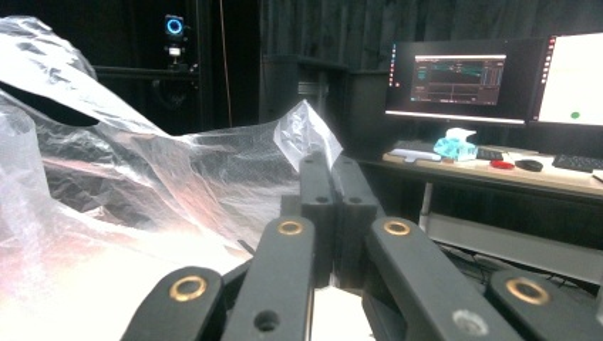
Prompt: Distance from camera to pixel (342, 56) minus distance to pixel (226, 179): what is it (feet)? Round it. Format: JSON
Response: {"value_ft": 6}

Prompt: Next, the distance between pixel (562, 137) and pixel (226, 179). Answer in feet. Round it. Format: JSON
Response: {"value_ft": 6}

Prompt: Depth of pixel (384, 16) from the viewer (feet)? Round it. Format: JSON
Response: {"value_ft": 6}

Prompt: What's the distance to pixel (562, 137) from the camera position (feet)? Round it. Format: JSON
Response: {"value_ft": 5}

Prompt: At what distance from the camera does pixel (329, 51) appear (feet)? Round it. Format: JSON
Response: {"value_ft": 7}

